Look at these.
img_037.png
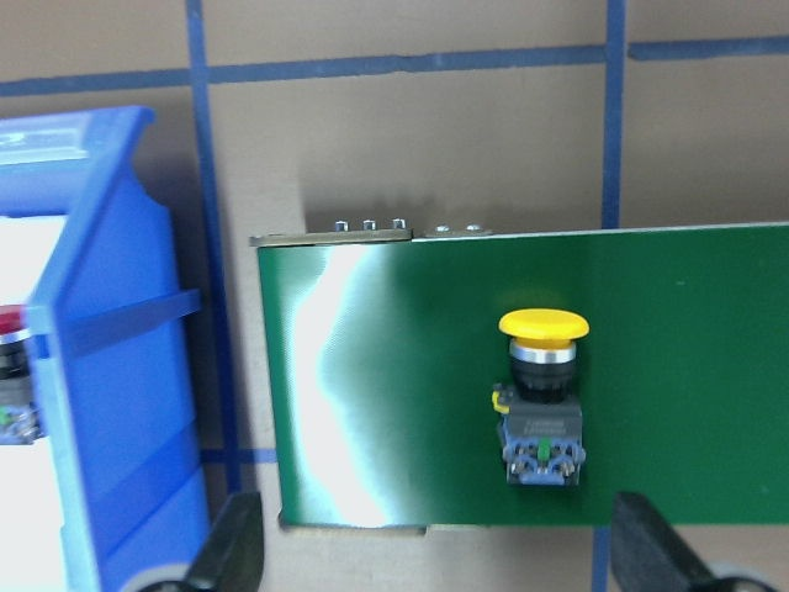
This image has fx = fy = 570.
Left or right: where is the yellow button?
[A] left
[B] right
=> B
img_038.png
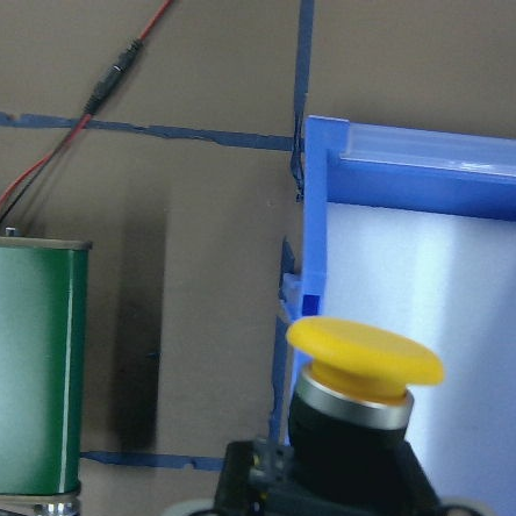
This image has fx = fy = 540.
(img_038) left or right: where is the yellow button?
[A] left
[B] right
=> B
